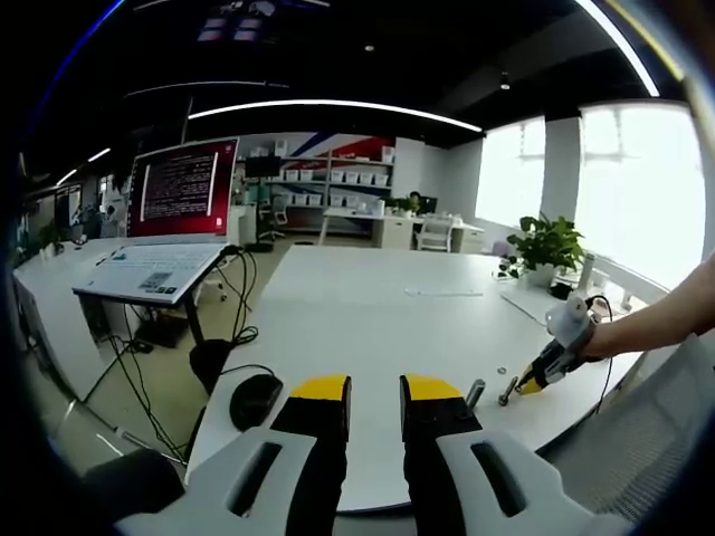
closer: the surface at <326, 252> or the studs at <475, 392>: The studs at <475, 392>
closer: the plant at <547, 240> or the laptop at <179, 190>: The laptop
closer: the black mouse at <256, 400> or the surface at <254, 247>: The black mouse at <256, 400>
